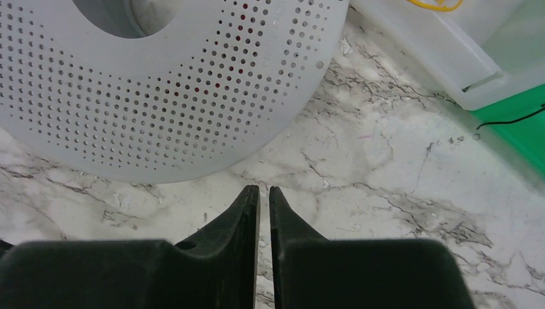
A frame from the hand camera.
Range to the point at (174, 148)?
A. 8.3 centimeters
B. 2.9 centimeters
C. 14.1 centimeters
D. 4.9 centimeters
C
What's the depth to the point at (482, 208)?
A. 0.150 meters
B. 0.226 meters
B
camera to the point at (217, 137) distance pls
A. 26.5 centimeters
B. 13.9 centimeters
B
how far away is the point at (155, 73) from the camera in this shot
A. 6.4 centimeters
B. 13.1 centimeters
B
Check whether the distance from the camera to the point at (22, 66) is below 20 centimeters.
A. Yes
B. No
A
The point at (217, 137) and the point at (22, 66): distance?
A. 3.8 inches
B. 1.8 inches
A
